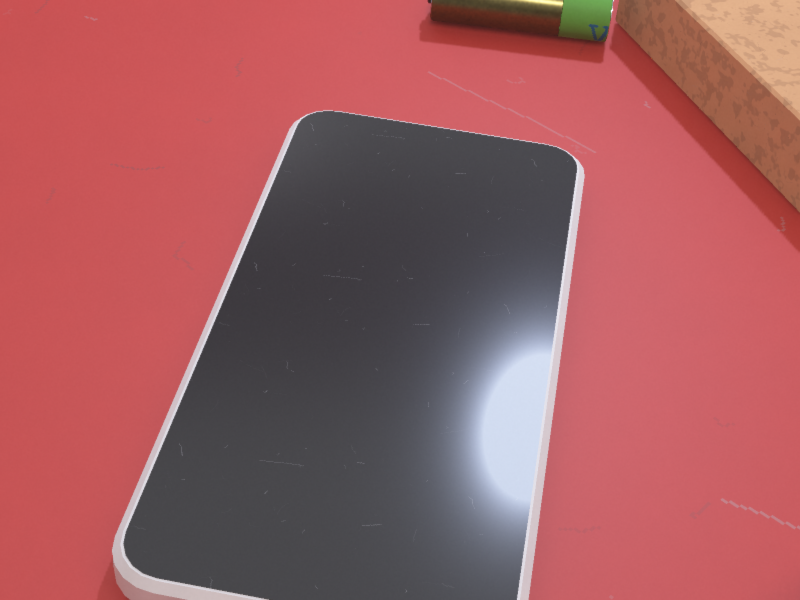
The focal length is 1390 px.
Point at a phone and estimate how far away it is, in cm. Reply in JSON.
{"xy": [369, 378], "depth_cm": 27.4}
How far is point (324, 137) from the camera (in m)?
0.34
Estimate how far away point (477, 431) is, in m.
0.27
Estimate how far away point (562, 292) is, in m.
0.30
